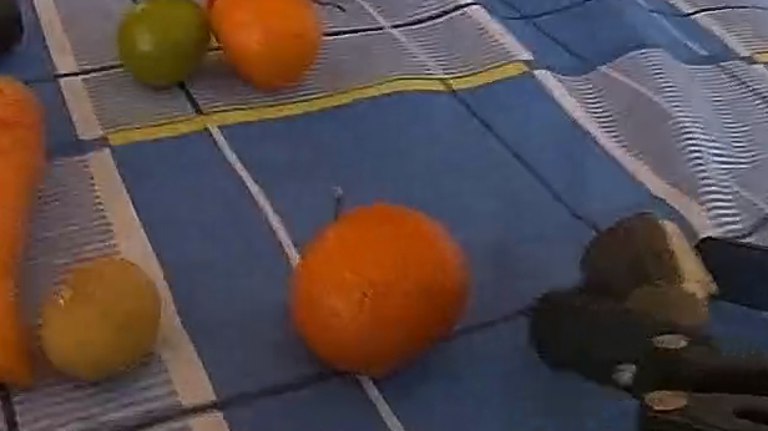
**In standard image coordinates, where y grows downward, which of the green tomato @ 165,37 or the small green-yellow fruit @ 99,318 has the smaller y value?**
The green tomato

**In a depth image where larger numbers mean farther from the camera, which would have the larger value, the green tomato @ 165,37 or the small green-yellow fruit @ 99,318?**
The green tomato

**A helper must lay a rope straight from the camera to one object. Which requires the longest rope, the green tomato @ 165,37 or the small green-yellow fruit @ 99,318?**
The green tomato

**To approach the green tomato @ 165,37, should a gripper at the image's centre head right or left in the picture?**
Left

